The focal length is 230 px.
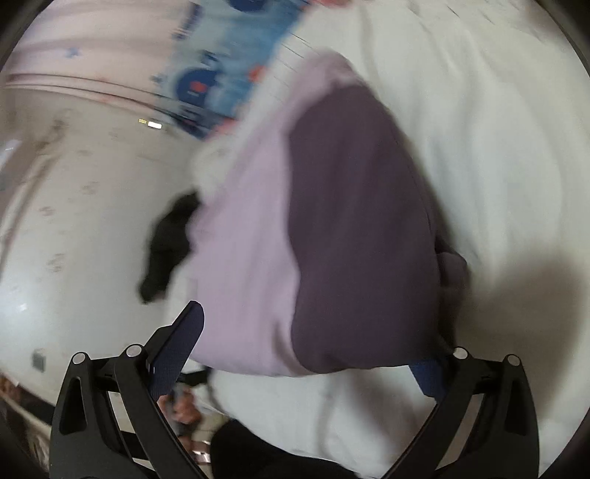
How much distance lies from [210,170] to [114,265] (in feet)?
2.508

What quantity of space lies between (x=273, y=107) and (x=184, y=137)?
3.049ft

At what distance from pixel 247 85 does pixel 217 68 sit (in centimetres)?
17.9

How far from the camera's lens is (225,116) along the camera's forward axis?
1.024 meters

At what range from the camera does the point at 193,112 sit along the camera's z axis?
100.1 cm

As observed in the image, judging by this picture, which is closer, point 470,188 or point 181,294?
point 470,188

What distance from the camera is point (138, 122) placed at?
108.8 cm

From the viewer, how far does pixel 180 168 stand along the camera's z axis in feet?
4.773

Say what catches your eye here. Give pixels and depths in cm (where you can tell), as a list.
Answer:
- lilac garment [243,265]
- bed [479,129]
- blue whale-print bedding [221,66]: 78.3 cm

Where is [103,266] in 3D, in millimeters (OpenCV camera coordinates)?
(-1062, 128, 928)

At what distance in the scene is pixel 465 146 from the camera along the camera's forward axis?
11.3cm

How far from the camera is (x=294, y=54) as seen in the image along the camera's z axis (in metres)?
0.531

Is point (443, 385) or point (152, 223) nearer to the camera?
point (443, 385)

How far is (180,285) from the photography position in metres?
0.806

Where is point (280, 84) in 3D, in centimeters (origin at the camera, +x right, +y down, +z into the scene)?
(-4.9, -53.2, 62.7)

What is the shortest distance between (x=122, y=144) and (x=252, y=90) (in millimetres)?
1127

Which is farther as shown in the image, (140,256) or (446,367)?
(140,256)

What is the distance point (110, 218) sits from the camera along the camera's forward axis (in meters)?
1.046
